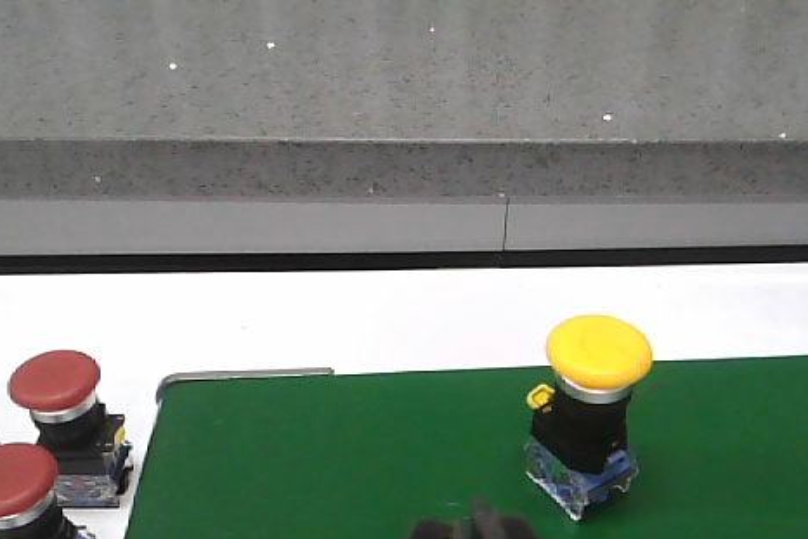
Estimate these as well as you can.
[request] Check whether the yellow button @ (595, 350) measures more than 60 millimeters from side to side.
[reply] no
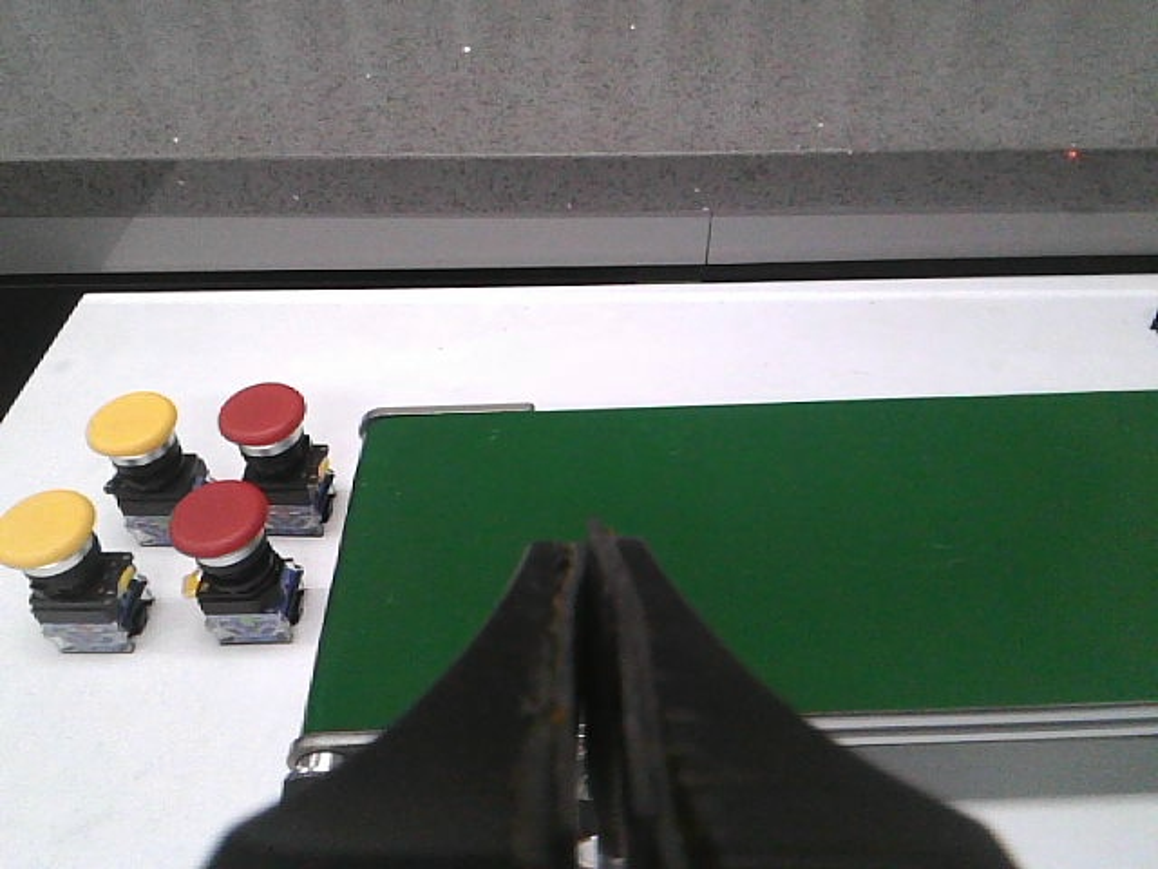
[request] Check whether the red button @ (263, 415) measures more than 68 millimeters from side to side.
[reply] no
